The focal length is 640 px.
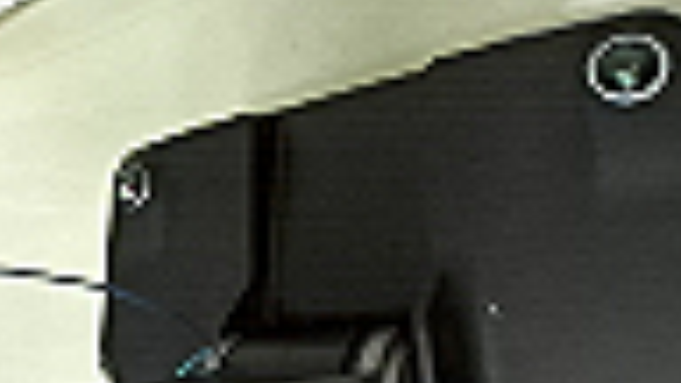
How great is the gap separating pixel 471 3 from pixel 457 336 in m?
0.50

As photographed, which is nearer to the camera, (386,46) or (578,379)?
(578,379)

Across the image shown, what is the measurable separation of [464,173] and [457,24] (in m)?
0.38

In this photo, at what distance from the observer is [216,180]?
70.7cm

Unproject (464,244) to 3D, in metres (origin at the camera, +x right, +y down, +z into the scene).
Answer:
(0.100, 0.043, 0.537)

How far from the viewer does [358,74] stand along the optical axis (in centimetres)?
93.1

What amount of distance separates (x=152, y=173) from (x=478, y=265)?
1.348 ft

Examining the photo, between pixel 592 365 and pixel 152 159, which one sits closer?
pixel 592 365

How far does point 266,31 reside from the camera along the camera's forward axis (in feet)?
3.35

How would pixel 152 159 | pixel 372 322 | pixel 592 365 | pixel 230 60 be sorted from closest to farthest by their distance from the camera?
pixel 592 365 < pixel 372 322 < pixel 152 159 < pixel 230 60

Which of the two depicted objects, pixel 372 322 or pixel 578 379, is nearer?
pixel 578 379

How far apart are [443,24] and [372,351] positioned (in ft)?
1.74

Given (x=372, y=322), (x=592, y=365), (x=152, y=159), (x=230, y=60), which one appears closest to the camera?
(x=592, y=365)

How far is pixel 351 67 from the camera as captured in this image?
36.90 inches

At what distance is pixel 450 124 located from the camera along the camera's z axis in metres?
0.56

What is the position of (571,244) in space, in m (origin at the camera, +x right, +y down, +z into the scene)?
(0.172, 0.039, 0.505)

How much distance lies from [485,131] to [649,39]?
0.14 m

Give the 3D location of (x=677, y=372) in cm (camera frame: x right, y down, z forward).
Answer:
(22.6, 12.1, 46.4)

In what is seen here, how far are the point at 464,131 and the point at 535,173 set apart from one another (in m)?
0.07

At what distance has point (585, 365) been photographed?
1.605 feet

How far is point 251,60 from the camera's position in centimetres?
103.0

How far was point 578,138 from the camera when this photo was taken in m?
0.51

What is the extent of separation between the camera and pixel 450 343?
526 mm
